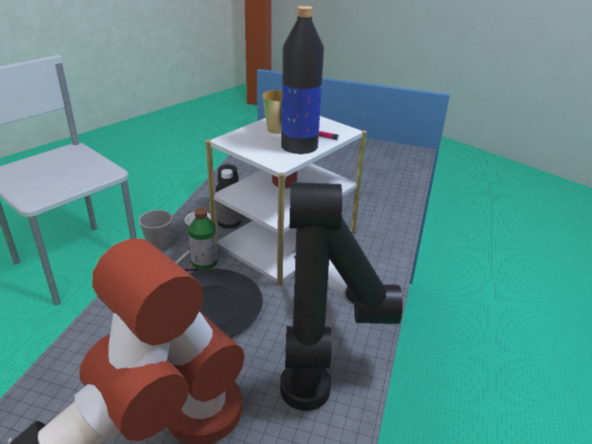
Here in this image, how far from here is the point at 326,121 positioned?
138.0cm

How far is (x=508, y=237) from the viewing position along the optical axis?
266.7cm

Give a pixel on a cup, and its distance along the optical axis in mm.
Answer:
(158,233), 1356 mm

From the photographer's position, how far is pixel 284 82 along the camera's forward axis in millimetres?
1147

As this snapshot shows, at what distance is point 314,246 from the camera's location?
860 mm

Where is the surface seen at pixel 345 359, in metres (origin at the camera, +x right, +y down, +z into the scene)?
(0.104, 0.289, 1.114)

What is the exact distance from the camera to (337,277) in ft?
3.595

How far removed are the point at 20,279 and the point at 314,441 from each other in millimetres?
1812

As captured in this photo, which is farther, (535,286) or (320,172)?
(535,286)

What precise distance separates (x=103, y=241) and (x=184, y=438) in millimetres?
1776

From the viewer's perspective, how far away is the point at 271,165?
46.00 inches

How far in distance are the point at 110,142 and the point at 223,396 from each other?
2808mm

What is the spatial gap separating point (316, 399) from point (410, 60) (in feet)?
10.131

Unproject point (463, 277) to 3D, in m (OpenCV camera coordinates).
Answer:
(0.758, 0.253, 2.387)

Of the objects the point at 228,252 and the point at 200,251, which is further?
the point at 228,252

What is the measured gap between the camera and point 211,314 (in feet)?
3.965

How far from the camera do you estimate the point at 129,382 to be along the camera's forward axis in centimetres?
71.5

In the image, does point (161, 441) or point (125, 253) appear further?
point (161, 441)
